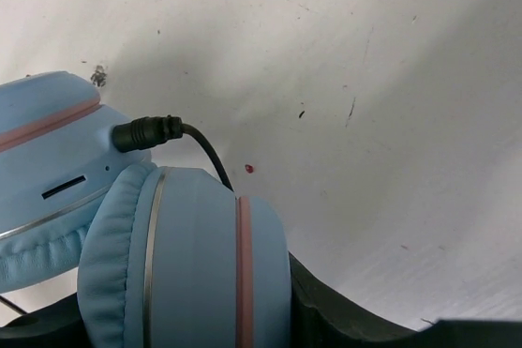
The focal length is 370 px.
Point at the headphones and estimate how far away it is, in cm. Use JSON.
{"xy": [183, 295], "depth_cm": 8.3}
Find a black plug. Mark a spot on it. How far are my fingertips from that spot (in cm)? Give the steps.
Where the fingertips would meet: at (215, 255), depth: about 14.9 cm
Black plug: at (143, 133), depth: about 11.4 cm
Forward = object depth - fingertip depth = 11.4 - 14.9 = -3.5 cm
Right of the fingertips: about -2.1 cm
Down from the fingertips: about -4.2 cm
Straight-line distance = sqrt(forward^2 + right^2 + down^2) = sqrt((-3.5)^2 + (-2.1)^2 + (-4.2)^2) = 5.9 cm
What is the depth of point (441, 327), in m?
0.04
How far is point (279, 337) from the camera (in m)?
0.09
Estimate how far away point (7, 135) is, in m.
0.10
